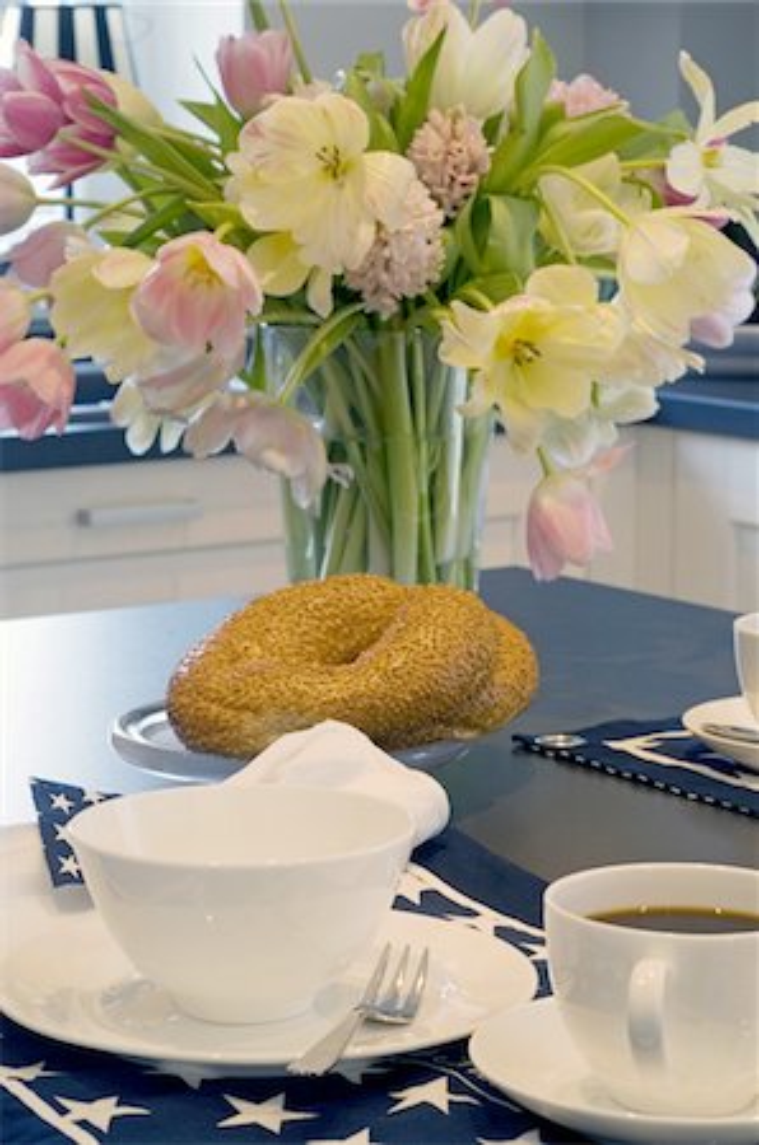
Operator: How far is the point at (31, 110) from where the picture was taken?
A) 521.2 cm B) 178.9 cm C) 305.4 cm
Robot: B
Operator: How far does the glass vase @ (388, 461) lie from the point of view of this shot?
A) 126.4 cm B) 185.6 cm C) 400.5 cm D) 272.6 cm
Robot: B
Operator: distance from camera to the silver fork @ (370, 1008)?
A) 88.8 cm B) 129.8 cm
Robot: B
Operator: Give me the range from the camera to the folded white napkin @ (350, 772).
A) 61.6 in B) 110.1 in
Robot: A
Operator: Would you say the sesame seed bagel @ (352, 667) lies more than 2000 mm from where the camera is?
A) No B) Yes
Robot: A
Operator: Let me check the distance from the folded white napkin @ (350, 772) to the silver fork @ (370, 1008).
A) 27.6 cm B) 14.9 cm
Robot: A
